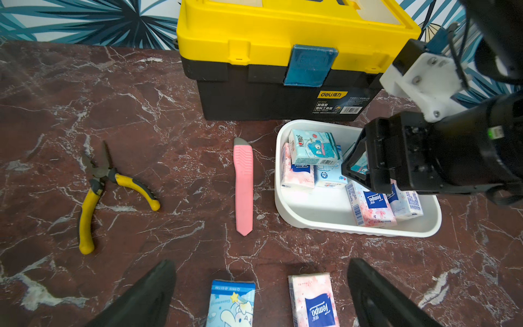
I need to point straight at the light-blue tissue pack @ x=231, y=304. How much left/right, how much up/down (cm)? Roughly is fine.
In the plane normal to the approach direction, the tool must move to align with the light-blue tissue pack @ x=231, y=304 by 3 centimetres to the left and 14 centimetres down.
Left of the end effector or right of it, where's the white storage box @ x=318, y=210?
Relative to the gripper, the white storage box is on the right.
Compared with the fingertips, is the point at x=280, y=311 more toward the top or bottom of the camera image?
The point at x=280, y=311 is nearer the bottom of the camera image than the fingertips.
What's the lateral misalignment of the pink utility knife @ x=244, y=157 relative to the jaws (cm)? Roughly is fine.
To line the gripper up with the pink utility knife, it needs to move 3 centimetres to the left.
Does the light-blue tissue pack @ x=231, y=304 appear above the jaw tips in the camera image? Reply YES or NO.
NO.
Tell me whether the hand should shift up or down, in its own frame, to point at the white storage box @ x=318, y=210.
For pointing at the white storage box @ x=318, y=210, the required vertical shift in the tool frame is down.
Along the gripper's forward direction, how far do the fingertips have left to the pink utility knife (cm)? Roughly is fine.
Counting only the direction the gripper points, the pink utility knife is ahead of the jaw tips by 22 centimetres.
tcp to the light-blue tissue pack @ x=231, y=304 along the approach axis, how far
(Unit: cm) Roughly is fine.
The light-blue tissue pack @ x=231, y=304 lies ahead of the gripper tips, along the gripper axis, by 6 centimetres.
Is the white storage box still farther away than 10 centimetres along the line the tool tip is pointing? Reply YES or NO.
YES
